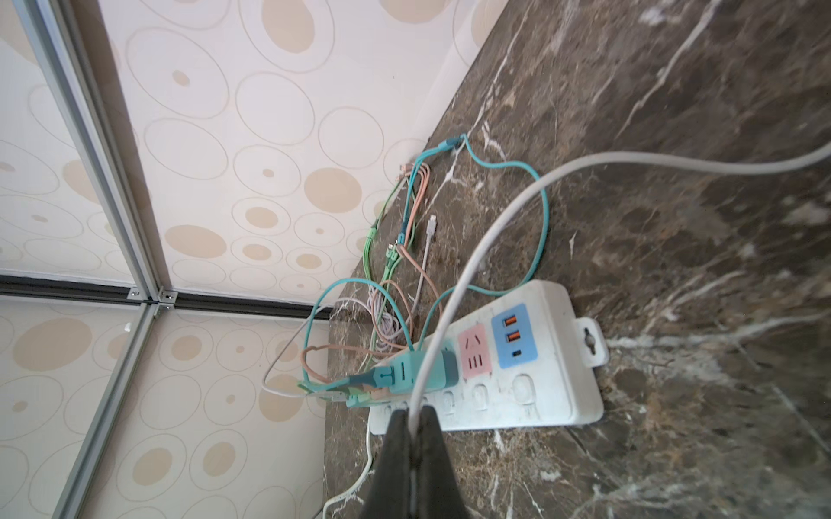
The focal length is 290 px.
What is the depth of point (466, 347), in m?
0.23
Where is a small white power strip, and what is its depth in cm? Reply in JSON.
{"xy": [529, 352], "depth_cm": 18.1}
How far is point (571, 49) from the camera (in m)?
0.23
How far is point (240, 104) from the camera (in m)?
0.41
